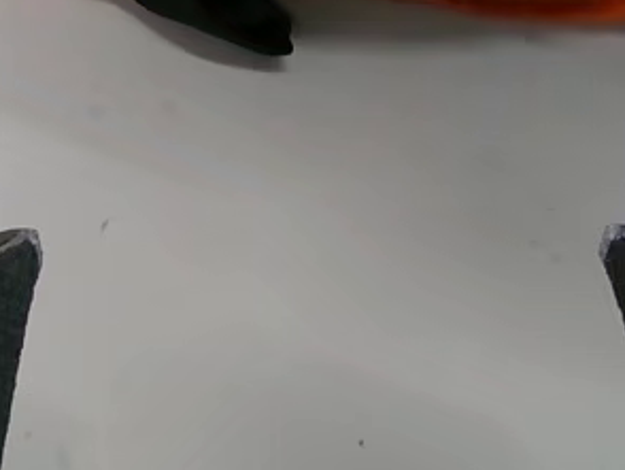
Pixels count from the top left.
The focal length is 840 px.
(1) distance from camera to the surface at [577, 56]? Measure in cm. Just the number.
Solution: 19.1
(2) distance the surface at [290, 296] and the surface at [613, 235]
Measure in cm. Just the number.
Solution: 6.6
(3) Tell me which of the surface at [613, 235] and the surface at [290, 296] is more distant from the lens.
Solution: surface at [290, 296]
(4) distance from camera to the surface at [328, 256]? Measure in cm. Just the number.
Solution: 15.9
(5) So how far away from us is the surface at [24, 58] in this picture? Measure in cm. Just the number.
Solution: 17.6
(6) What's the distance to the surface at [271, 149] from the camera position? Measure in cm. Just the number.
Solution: 17.4
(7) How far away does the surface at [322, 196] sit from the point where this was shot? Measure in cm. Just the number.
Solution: 16.8
